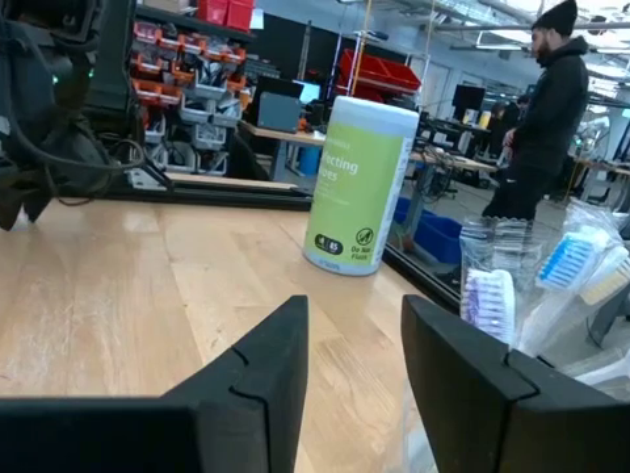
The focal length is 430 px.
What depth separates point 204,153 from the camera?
2.28 meters

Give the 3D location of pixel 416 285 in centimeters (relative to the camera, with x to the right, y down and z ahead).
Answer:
(13.3, 6.5, 55.8)

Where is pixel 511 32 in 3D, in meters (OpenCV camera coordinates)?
(2.525, -2.630, 5.449)

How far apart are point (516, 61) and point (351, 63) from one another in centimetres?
238.4

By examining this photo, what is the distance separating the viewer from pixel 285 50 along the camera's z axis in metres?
4.61

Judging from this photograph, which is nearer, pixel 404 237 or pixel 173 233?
pixel 173 233

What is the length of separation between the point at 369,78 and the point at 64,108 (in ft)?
15.31

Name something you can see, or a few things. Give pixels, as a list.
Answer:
- person (554, 97)

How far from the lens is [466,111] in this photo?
16.810 feet

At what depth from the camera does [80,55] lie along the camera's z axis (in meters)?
0.40

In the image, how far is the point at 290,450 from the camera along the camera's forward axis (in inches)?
3.14

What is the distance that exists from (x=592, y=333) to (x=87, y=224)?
9.305 feet

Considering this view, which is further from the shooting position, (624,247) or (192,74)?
(192,74)

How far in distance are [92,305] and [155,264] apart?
3.98 inches

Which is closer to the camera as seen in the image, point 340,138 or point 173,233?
point 340,138

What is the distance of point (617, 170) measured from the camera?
5153 millimetres

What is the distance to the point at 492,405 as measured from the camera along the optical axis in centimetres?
6.2

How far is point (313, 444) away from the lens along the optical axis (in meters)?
0.28
